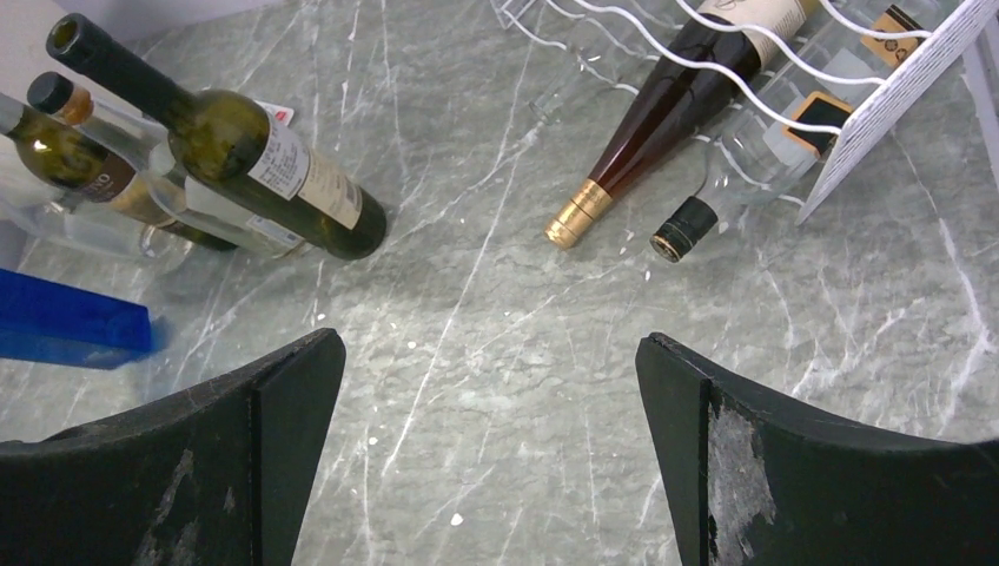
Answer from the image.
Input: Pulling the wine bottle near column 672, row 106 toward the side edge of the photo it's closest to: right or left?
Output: right
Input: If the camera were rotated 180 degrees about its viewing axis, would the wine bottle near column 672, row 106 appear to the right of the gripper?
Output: no
